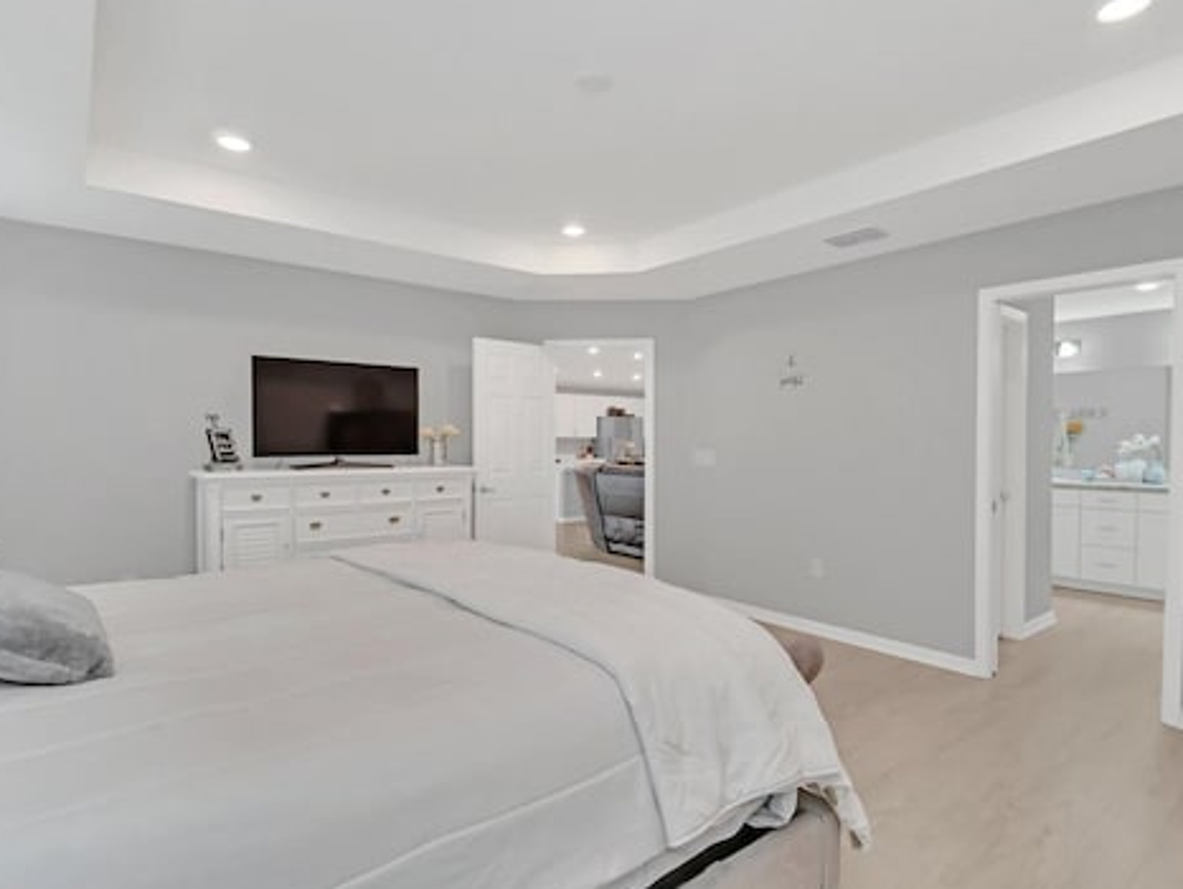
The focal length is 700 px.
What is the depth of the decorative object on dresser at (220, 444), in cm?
415.2
